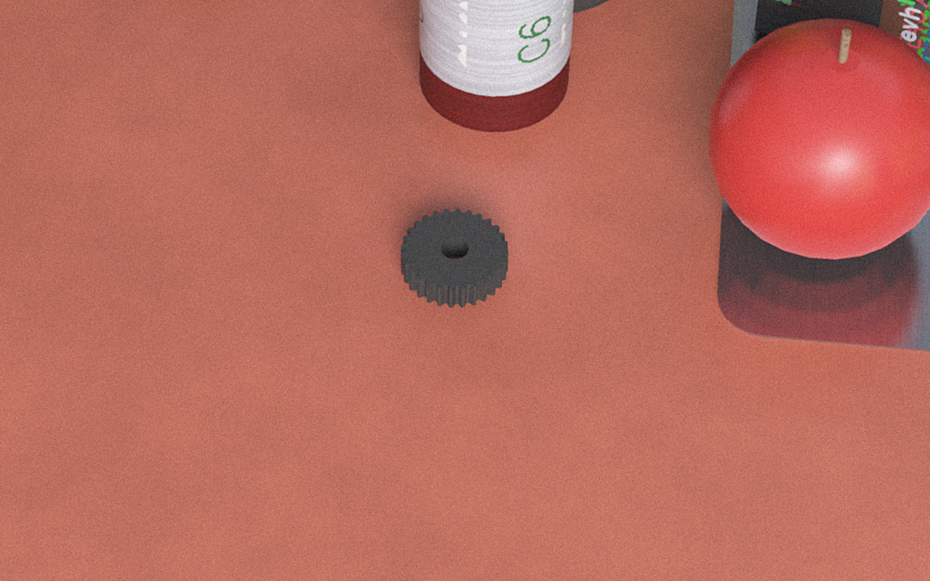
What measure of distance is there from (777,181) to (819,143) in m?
0.02

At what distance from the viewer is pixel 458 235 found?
830 millimetres

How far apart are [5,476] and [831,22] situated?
0.25 meters

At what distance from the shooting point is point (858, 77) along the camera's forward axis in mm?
797

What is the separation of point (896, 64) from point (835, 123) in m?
0.03

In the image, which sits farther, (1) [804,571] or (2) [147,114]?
(2) [147,114]

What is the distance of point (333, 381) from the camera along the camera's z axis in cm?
80.6

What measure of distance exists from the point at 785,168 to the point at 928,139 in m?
0.04

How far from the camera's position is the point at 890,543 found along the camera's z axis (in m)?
0.78

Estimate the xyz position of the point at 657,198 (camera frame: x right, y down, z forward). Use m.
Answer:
(0.054, -0.026, 0.850)

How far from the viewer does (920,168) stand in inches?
31.49

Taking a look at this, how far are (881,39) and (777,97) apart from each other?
0.116 feet

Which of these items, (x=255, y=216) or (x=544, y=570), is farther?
(x=255, y=216)

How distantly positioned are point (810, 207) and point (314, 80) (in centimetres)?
16.1

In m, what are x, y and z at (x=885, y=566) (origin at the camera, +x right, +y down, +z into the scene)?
(0.107, 0.070, 0.770)

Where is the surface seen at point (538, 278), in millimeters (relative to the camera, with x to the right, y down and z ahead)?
(20, -3, 830)

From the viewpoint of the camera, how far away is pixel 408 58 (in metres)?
0.88

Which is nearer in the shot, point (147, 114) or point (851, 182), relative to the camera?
point (851, 182)

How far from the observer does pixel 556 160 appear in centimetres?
85.9

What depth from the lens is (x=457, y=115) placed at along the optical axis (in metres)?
0.86

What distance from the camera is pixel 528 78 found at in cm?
85.2
